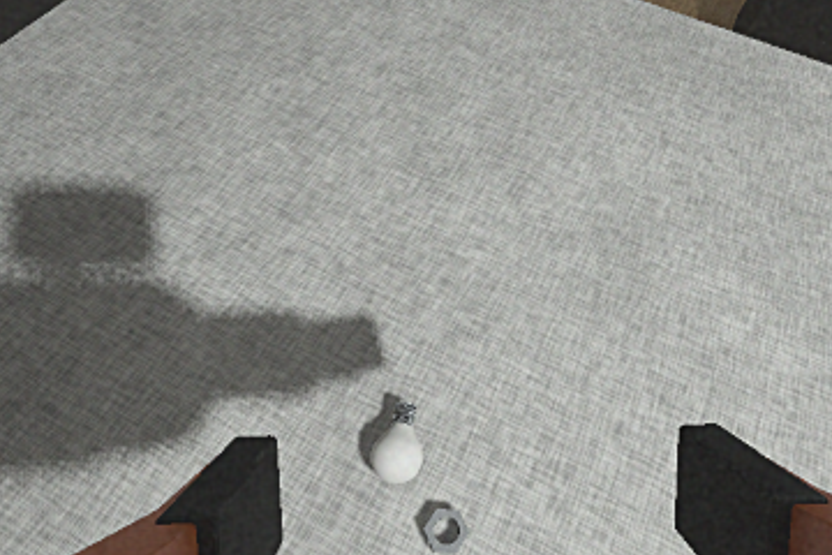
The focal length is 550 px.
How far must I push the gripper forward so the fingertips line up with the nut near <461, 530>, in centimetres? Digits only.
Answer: 13.1
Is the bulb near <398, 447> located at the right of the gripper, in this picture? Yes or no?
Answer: No
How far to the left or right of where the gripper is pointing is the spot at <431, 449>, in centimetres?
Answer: left: 1.2
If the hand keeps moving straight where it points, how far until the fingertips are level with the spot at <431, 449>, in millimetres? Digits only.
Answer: 164
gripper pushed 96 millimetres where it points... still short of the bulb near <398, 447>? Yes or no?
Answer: Yes
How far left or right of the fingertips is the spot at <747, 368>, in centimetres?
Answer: right: 18.0
